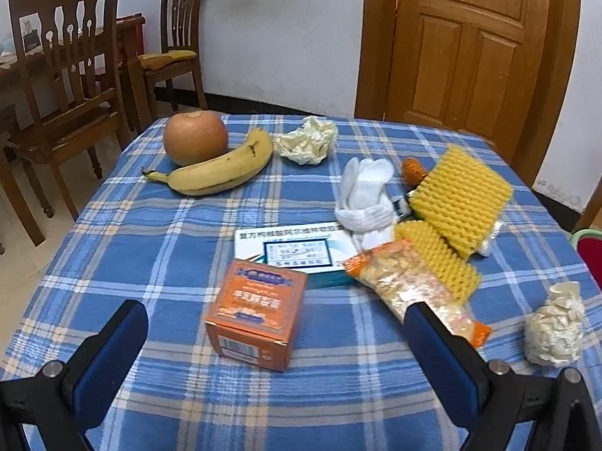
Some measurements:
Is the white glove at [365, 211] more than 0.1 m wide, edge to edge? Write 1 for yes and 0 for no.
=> 0
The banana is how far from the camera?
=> 0.284 m.
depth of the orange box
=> 0.146 m.
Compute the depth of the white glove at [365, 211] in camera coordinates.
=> 0.214 m.
